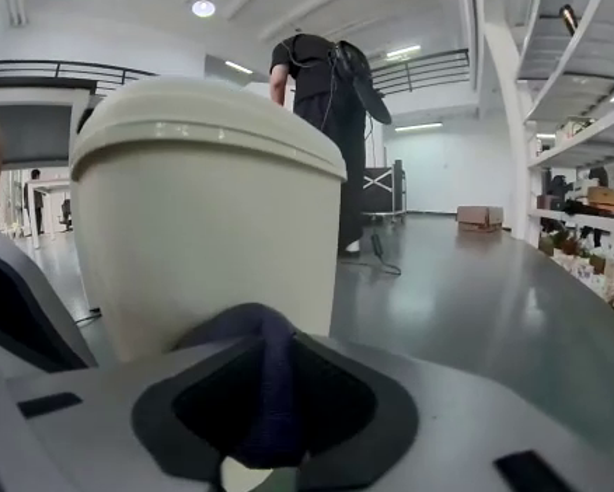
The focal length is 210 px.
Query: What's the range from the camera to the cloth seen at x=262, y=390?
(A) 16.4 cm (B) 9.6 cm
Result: (B) 9.6 cm
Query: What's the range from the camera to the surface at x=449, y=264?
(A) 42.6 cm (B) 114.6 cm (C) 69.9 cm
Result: (B) 114.6 cm
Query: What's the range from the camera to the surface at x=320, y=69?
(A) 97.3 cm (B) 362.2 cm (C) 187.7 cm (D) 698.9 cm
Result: (A) 97.3 cm
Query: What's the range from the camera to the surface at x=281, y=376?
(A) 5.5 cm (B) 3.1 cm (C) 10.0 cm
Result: (C) 10.0 cm
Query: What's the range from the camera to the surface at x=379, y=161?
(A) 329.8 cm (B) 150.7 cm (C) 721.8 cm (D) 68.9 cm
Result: (A) 329.8 cm
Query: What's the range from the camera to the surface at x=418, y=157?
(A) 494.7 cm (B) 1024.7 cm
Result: (A) 494.7 cm
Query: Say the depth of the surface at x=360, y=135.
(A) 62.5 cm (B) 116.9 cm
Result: (B) 116.9 cm
